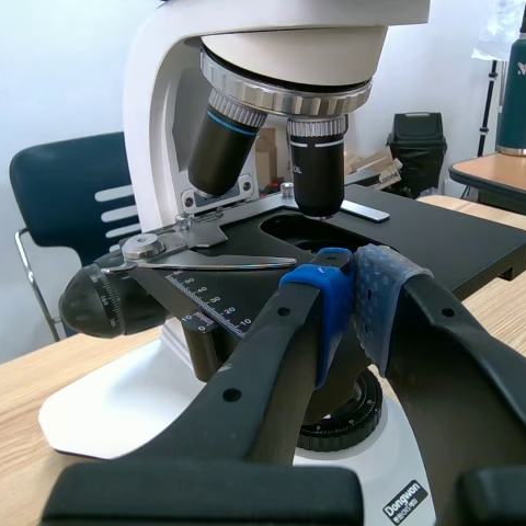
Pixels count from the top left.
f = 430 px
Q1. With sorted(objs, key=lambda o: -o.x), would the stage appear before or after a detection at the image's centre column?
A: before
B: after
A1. A

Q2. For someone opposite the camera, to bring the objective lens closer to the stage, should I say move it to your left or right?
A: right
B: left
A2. B

